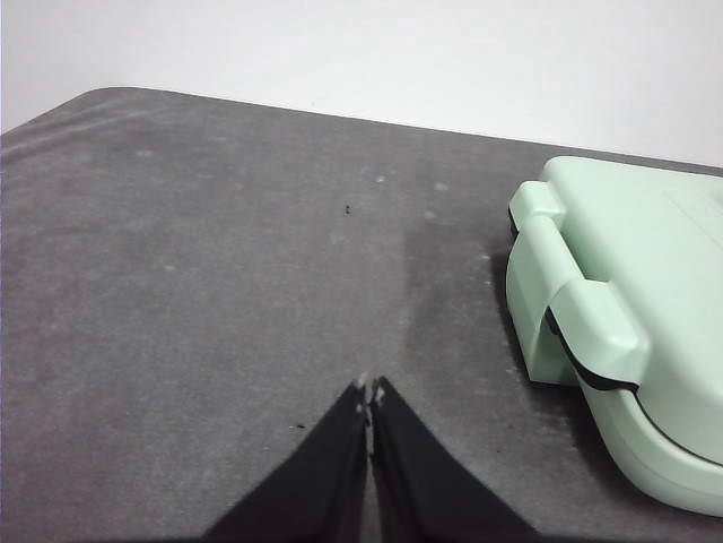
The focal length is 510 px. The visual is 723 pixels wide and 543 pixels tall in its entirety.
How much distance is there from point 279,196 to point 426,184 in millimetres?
158

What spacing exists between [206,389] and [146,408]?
29 mm

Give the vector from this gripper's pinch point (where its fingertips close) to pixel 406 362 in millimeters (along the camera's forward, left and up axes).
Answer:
(183, -21, -24)

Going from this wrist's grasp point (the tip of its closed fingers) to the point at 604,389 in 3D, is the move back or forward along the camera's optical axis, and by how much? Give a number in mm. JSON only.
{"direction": "forward", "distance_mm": 103}

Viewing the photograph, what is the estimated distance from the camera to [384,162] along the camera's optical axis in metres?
0.57

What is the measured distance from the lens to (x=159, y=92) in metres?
0.68

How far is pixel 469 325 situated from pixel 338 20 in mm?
456

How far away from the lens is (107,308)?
313 mm

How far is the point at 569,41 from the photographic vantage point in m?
0.64

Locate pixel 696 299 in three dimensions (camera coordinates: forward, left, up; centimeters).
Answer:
(23.4, -14.8, -1.2)

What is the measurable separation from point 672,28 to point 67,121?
0.71m

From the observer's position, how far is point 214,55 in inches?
25.61

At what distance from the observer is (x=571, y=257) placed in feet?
0.94

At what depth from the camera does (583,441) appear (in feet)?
0.89

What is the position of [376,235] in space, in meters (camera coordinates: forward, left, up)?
(0.430, -0.006, 0.030)

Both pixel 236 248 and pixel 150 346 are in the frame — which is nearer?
pixel 150 346

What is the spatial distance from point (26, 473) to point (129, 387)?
0.06m

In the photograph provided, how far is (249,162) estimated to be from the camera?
526 mm

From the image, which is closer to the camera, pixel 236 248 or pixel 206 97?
pixel 236 248

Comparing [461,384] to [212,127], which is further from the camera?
[212,127]

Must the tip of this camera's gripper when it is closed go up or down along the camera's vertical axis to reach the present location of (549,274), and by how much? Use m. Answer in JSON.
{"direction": "up", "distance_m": 0.028}

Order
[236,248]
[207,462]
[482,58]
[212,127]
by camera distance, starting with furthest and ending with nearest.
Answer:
[482,58]
[212,127]
[236,248]
[207,462]

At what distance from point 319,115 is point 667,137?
0.47 metres

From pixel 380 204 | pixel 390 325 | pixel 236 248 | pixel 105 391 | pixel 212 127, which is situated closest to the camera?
pixel 105 391

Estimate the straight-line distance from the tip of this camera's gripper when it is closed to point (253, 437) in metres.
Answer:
0.15

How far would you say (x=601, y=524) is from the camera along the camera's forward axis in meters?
0.23

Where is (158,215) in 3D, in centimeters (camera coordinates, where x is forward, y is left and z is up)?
(41.1, 16.9, 4.5)
